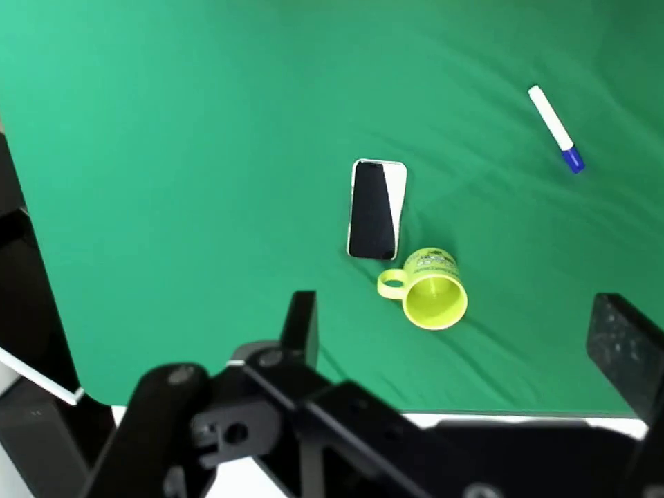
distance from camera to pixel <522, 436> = 0.092 metres
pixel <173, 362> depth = 0.879 metres
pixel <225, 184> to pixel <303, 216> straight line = 0.122 metres
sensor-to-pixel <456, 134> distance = 0.681 metres
